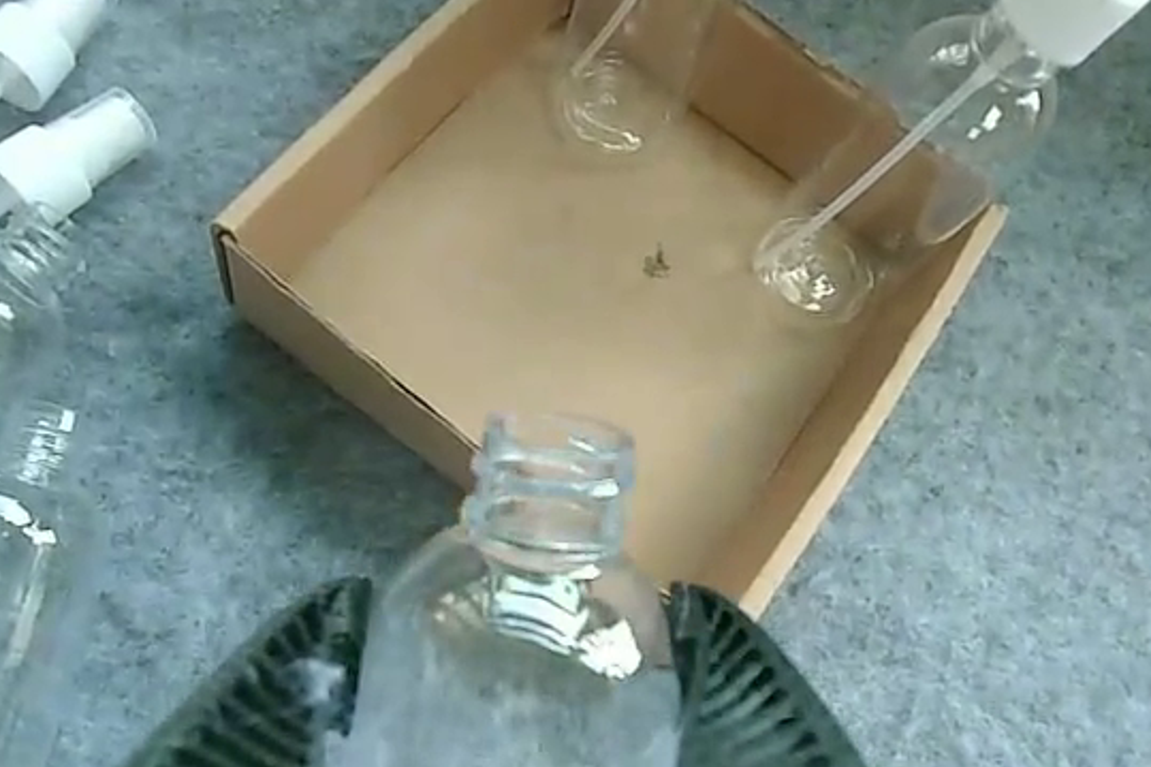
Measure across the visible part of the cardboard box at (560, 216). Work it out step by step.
Actual span ≈ 15.3 cm
Opposite edges: (361, 81), (877, 432)
Apparent span = √((877 − 361)² + (432 − 81)²) = 624 px
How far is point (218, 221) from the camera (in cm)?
21.8
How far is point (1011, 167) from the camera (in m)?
0.22
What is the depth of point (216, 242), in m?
0.22
